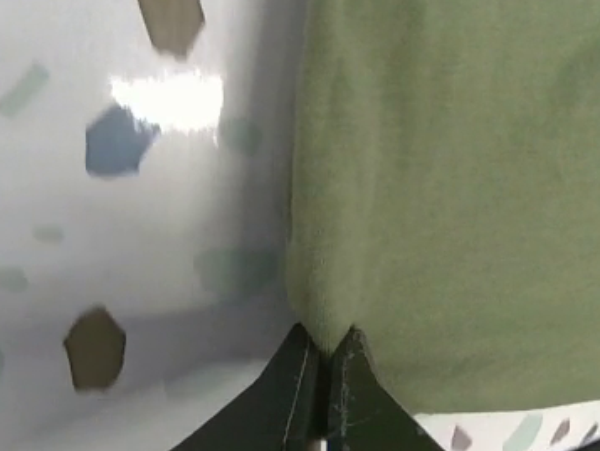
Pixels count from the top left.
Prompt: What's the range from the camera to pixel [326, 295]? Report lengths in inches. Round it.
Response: 6 in from the camera.

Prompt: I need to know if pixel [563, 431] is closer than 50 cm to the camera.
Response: Yep.

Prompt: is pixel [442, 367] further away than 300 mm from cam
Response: Nope.

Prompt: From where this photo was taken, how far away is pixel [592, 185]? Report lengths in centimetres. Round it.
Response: 17 cm.

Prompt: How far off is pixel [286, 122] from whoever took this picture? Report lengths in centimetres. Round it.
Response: I'd estimate 14 cm.

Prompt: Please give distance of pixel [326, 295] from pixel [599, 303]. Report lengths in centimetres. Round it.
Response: approx 9 cm

